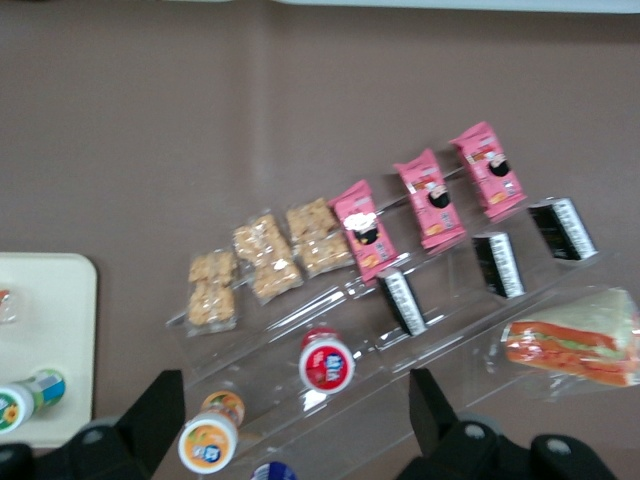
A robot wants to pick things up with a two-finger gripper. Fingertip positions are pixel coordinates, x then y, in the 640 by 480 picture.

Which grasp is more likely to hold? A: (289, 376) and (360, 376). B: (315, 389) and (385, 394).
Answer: A

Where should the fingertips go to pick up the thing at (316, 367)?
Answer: [[291, 365], [360, 353]]

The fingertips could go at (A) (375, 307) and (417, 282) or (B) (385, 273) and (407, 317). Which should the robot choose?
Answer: A

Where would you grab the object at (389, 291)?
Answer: [[378, 309], [418, 290]]

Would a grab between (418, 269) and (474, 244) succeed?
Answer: No

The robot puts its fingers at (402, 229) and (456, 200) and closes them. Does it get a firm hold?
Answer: Yes

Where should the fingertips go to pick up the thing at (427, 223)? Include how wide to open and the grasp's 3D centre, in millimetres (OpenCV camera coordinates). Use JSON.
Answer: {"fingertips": [[395, 214], [452, 190]], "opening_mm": 88, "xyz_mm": [140, -54, 538]}

